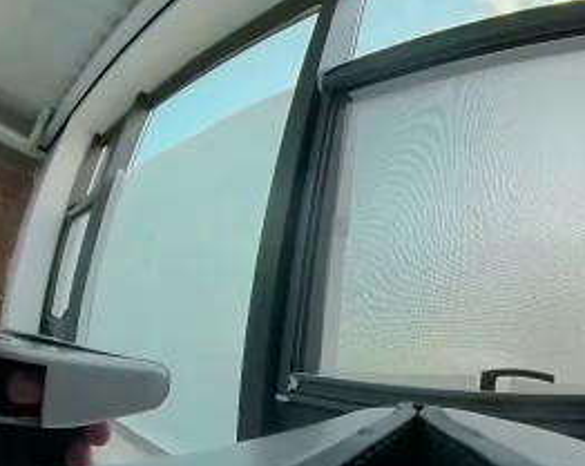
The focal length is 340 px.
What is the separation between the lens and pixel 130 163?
2.20 meters

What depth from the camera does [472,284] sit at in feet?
1.81

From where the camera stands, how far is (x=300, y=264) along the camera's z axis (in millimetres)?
756

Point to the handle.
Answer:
(490,380)

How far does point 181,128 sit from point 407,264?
1506 mm

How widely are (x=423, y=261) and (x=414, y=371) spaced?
8.62 inches

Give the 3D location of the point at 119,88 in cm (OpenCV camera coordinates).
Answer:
(-121.1, -95.0, 226.6)

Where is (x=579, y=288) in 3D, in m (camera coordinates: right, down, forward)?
(0.462, 0.095, 0.413)

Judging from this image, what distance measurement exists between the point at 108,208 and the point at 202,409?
58.35 inches

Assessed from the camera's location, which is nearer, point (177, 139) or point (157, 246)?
point (157, 246)

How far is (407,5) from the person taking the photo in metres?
0.98

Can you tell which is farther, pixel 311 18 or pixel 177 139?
pixel 177 139

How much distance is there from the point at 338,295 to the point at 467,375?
0.34 metres

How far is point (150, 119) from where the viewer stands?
226.2 centimetres

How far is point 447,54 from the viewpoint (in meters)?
0.65

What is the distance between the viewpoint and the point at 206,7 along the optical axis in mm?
1536

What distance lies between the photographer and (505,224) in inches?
21.24

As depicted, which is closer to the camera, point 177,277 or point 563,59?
point 563,59
